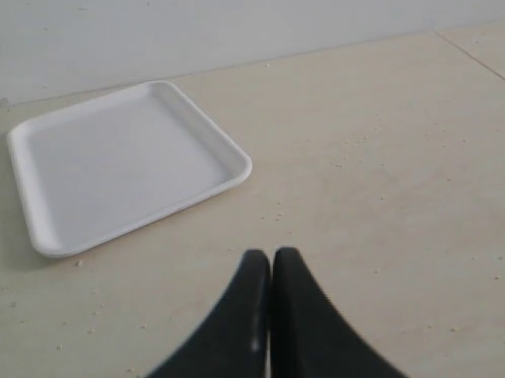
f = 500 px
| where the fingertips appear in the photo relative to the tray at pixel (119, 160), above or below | below |
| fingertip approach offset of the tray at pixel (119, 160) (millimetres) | 375 |
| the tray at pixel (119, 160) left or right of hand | left |
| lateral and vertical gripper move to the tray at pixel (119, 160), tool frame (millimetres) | 153 to the left; 116 down |
